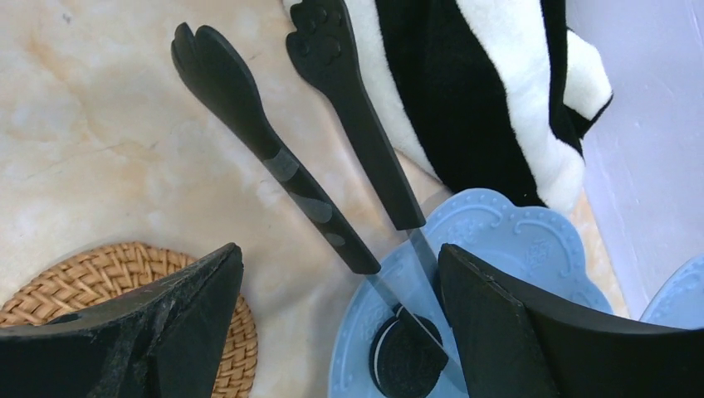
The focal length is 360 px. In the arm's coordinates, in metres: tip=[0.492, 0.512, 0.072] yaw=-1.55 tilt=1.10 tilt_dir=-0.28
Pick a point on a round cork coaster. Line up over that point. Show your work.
Round cork coaster: pixel (120, 267)
Where the gripper would land: (303, 251)
Error right in the picture ≈ -0.079 m
Error up in the picture ≈ -0.007 m
Picture right, in the arm's axes = (cos(yaw), sin(yaw)) = (cos(-1.55), sin(-1.55)) = (0.021, -1.000)
Picture up, in the arm's axes = (-sin(yaw), cos(yaw)) = (1.000, 0.021)
Move = error right × picture right + error up × picture up = -0.079 × (0.021, -1.000) + (-0.007) × (1.000, 0.021) = (-0.009, 0.079) m
Target = tip + move = (0.492, 0.512) + (-0.009, 0.079) = (0.483, 0.591) m
Distance to move = √((-0.009)² + 0.079²) = 0.080 m
Lined up already (within 0.02 m)? 0.080 ≥ 0.02, so no
